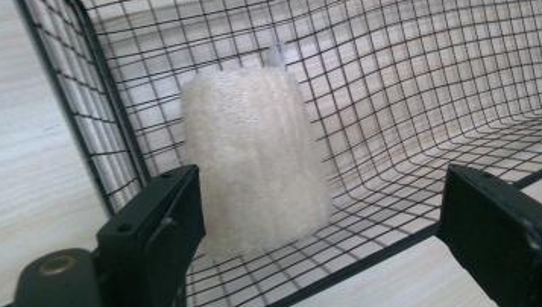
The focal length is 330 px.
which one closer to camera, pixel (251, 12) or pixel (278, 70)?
Pixel (278, 70).
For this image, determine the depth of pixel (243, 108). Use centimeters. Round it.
About 14 cm.
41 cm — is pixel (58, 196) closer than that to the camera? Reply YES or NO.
YES.
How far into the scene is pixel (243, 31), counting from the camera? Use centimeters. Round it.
About 19 cm.
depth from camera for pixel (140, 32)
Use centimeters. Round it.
About 18 cm.
